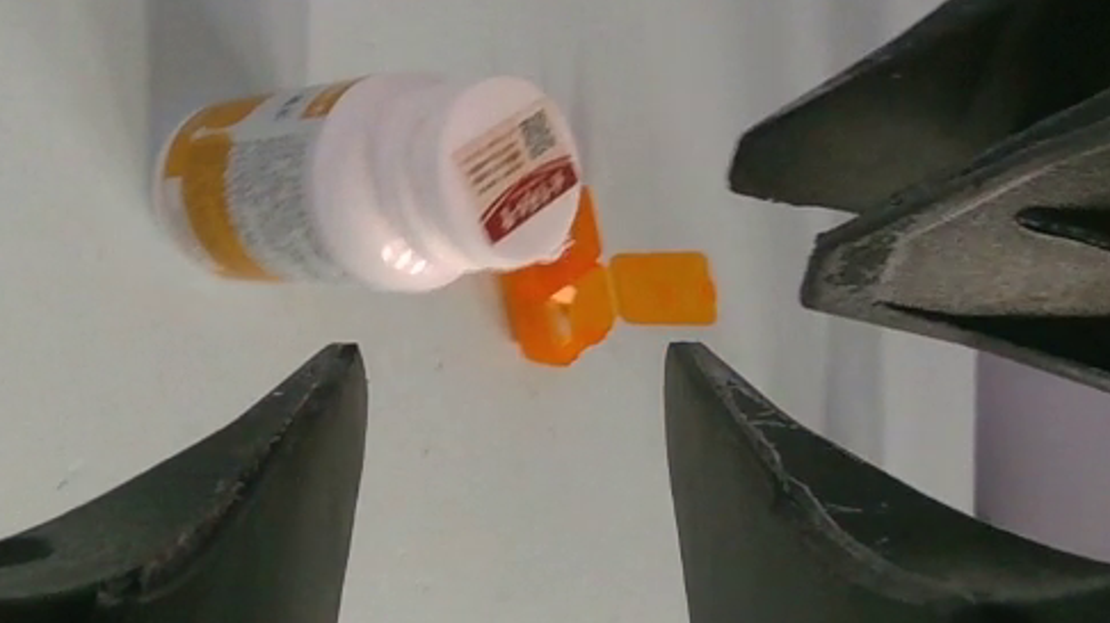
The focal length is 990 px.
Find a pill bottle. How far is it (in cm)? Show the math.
Position in the image: (391, 181)
Opposite edges: (367, 78), (367, 286)
Size in pixels = 286 - 78 = 208 px
True size: about 4.4 cm
Depth = focal length * true size / size in pixels = 990 * 4.4 / 208 = 20.9 cm
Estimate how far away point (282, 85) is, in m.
0.285
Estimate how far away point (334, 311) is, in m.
0.300
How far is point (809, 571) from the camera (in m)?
0.071
